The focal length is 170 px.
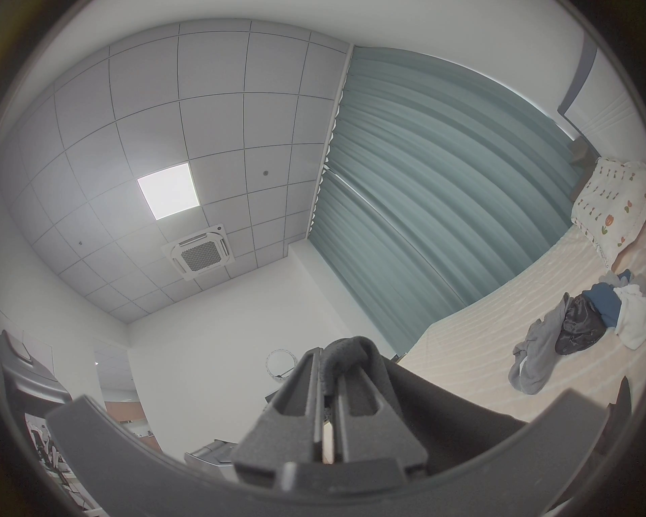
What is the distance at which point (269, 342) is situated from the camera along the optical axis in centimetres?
272.8

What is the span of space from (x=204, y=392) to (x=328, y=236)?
3.413 metres

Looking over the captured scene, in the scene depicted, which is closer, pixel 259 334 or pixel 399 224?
pixel 399 224

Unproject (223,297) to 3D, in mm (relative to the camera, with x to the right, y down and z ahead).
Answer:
(-1885, 734, 3012)

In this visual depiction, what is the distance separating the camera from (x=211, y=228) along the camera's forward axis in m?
2.147

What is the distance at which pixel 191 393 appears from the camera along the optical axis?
193.9 cm

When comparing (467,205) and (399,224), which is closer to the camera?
(467,205)

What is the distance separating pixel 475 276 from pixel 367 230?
4.569 ft

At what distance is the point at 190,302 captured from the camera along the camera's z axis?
9.163 ft

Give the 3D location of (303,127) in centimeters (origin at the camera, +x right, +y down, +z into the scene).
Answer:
(-24.1, -160.7, 183.1)

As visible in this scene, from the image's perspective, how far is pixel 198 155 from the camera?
1.381 metres

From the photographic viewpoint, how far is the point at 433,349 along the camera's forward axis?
103.0 cm

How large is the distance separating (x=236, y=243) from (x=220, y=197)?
892mm

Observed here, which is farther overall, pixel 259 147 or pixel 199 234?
pixel 199 234

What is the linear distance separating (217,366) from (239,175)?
2.892 metres

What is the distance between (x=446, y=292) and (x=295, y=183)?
2.437 meters

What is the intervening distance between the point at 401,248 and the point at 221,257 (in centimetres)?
269.6

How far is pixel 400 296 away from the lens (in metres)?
2.184

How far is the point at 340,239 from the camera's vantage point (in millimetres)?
2844

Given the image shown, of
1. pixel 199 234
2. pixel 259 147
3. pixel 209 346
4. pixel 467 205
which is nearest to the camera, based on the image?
pixel 467 205

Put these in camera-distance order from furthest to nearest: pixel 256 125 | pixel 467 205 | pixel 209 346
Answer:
pixel 209 346
pixel 256 125
pixel 467 205

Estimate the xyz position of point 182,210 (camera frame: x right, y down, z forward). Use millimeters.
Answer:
(-1664, -576, 1688)

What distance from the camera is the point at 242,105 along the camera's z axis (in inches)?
49.80
